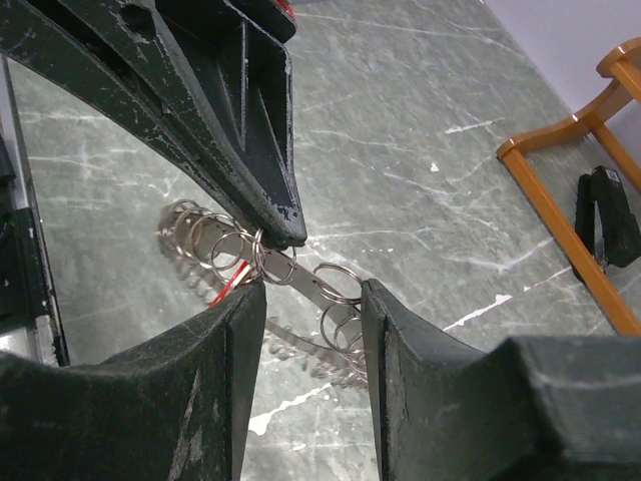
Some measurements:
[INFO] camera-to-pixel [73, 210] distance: 39.3 centimetres
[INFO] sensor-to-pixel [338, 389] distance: 36.7 centimetres
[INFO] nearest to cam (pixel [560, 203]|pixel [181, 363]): pixel [181, 363]
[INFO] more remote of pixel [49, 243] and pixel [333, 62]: pixel [333, 62]
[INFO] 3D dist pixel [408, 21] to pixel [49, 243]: 57.7 centimetres
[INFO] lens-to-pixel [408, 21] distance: 61.6 centimetres
